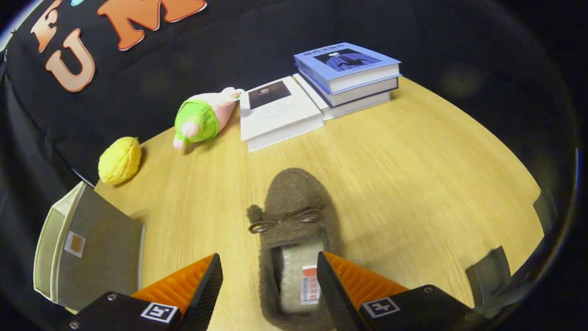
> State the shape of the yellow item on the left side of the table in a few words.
Roughly round, like a ball.
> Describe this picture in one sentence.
A gripper with orange and black fingers is over a light wooden table holding a brown fuzzy slipper, several books, a pink and green soft toy, a yellow ball-like item and a grey fabric bin, with a black backdrop behind.
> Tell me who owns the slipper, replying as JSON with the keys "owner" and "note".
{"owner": null, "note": "The photo doesn't show who owns the slipper."}
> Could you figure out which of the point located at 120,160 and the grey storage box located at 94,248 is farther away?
the point located at 120,160
